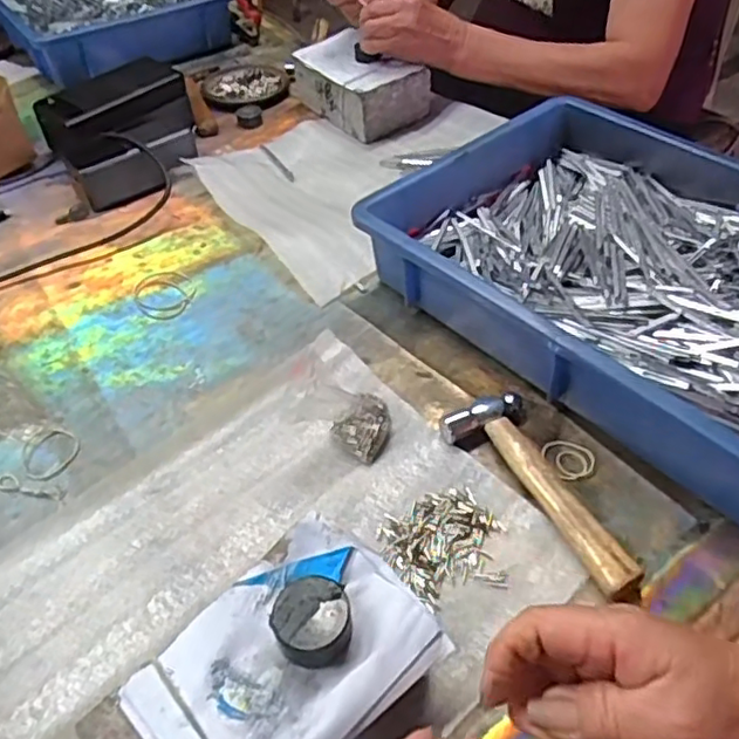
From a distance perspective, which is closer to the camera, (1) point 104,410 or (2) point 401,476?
(2) point 401,476

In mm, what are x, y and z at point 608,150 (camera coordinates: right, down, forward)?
(231, -212, 661)

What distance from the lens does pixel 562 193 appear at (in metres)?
0.637

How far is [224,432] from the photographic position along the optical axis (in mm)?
502

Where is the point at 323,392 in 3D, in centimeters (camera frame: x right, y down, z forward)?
(-3.0, 1.5, 47.0)

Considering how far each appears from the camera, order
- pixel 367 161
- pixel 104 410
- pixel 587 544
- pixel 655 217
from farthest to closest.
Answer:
pixel 367 161
pixel 655 217
pixel 104 410
pixel 587 544

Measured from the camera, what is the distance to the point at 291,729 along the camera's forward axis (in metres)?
0.338

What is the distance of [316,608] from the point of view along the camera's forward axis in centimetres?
35.5

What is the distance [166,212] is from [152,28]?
1.173ft

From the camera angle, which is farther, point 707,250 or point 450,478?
point 707,250

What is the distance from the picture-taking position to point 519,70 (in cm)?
75.2

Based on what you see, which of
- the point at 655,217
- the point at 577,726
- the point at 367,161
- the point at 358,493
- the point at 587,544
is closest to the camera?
the point at 577,726

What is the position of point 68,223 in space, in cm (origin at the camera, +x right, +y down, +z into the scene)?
(-29.8, -14.6, 69.2)

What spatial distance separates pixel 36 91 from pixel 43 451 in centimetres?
63.0

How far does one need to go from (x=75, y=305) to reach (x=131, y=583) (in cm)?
28.4

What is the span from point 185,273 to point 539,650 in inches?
18.16

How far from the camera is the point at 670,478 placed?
460mm

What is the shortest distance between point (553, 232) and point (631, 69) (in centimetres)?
26.6

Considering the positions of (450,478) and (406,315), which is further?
(406,315)

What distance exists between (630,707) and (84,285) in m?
0.539

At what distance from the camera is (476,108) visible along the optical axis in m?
0.776

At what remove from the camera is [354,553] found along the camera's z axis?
391mm

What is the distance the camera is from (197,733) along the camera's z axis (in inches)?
13.27
